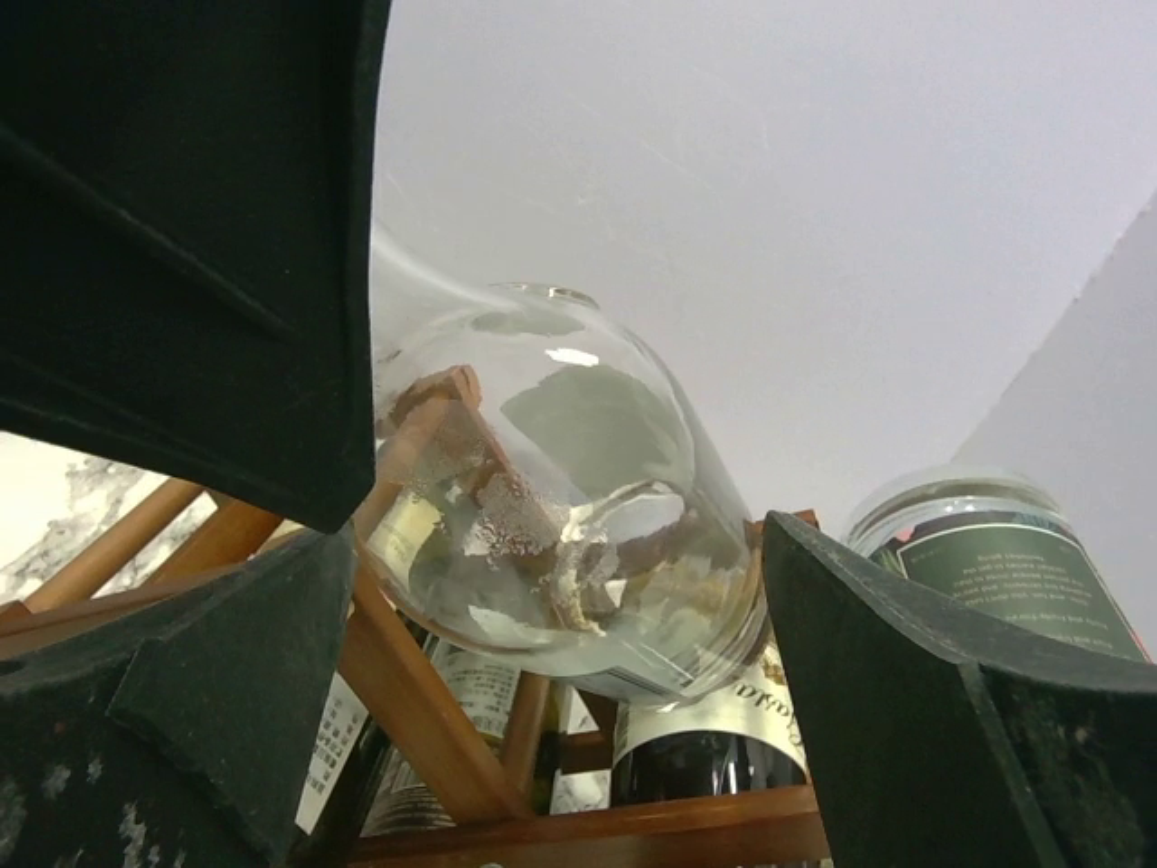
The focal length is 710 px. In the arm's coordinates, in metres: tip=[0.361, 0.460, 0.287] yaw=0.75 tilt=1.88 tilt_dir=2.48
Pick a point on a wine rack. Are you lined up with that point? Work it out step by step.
Wine rack: pixel (769, 827)
Where the gripper would land, going straight down: (502, 627)
Offset right in the picture ≈ 0.085 m
Offset up in the picture ≈ -0.011 m
Picture right, in the arm's axes = (cos(yaw), sin(yaw)) = (cos(0.75), sin(0.75)) = (0.732, 0.682)
Picture up, in the arm's axes = (-sin(yaw), cos(yaw)) = (-0.682, 0.732)
Move = offset right × picture right + offset up × picture up = 0.085 × (0.732, 0.682) + (-0.011) × (-0.682, 0.732) = (0.070, 0.050) m
Target = tip + move = (0.361, 0.460) + (0.070, 0.050) = (0.431, 0.510) m
Length of the move = √(0.070² + 0.050²) = 0.086 m
Lined up (within 0.02 m)? 0.086 ≥ 0.02, so no
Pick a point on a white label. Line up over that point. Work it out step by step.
White label: pixel (344, 718)
Where the gripper would land, going straight down: (502, 627)
Offset right in the picture ≈ -0.024 m
Offset up in the picture ≈ 0.011 m (measured in the arm's xy plane; from this camera angle, the point appears below the landing spot)
Picture right, in the arm's axes = (cos(yaw), sin(yaw)) = (cos(0.75), sin(0.75)) = (0.732, 0.682)
Picture up, in the arm's axes = (-sin(yaw), cos(yaw)) = (-0.682, 0.732)
Move = offset right × picture right + offset up × picture up = -0.024 × (0.732, 0.682) + 0.011 × (-0.682, 0.732) = (-0.025, -0.008) m
Target = tip + move = (0.361, 0.460) + (-0.025, -0.008) = (0.336, 0.452) m
Length of the move = √((-0.025)² + (-0.008)²) = 0.026 m
Already lined up (within 0.02 m)? 0.026 ≥ 0.02, so no
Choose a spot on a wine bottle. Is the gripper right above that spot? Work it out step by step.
Wine bottle: pixel (729, 742)
Where the gripper would land, going straight down: (502, 627)
Offset right in the picture ≈ 0.103 m
Offset up in the picture ≈ 0.041 m (measured in the arm's xy plane; from this camera angle, the point appears below the landing spot)
Picture right, in the arm's axes = (cos(yaw), sin(yaw)) = (cos(0.75), sin(0.75)) = (0.732, 0.682)
Picture up, in the arm's axes = (-sin(yaw), cos(yaw)) = (-0.682, 0.732)
Move = offset right × picture right + offset up × picture up = 0.103 × (0.732, 0.682) + 0.041 × (-0.682, 0.732) = (0.047, 0.100) m
Target = tip + move = (0.361, 0.460) + (0.047, 0.100) = (0.408, 0.560) m
Length of the move = √(0.047² + 0.100²) = 0.110 m
Lined up (within 0.02 m)? 0.110 ≥ 0.02, so no
